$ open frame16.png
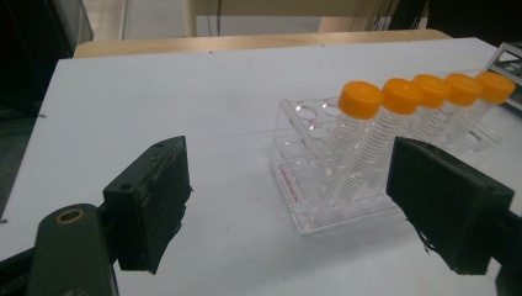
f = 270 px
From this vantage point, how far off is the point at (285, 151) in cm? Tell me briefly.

It's roughly 22.6 cm from the lens.

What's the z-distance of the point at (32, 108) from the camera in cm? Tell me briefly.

The depth is 110.5 cm.

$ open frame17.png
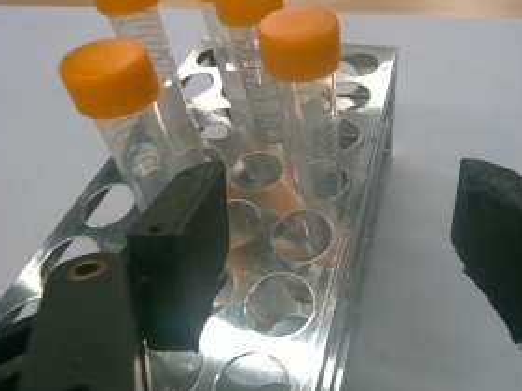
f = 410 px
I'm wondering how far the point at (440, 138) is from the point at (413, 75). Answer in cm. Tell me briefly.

It comes to 6.6 cm.

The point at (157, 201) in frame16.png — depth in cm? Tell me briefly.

Approximately 7.0 cm.

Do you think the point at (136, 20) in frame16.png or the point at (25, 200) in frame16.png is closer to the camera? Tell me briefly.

The point at (25, 200) in frame16.png is in front.

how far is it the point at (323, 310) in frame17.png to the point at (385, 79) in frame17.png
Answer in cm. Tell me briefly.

10.8 cm or so.

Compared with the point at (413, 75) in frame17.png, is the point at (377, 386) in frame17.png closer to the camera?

yep

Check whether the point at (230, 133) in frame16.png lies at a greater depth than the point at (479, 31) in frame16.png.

nope

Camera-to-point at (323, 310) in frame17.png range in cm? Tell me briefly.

About 11.1 cm.

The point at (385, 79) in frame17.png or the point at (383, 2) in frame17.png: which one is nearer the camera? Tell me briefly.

Should be the point at (385, 79) in frame17.png.

